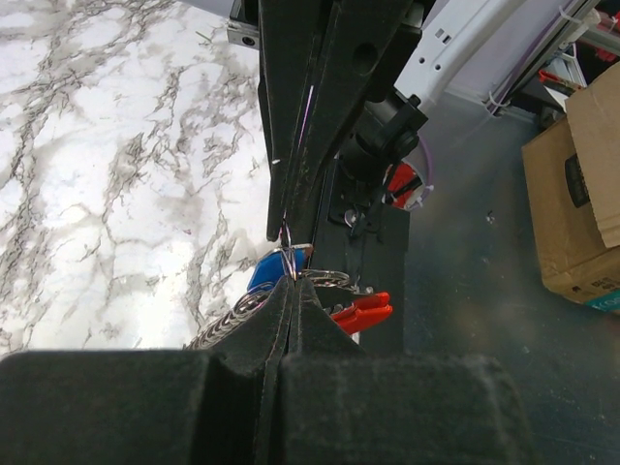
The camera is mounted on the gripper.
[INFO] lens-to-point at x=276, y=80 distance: 12.6 cm
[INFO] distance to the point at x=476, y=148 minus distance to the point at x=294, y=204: 50.0 cm
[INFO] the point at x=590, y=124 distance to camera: 50.8 cm
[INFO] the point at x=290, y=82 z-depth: 12.6 cm
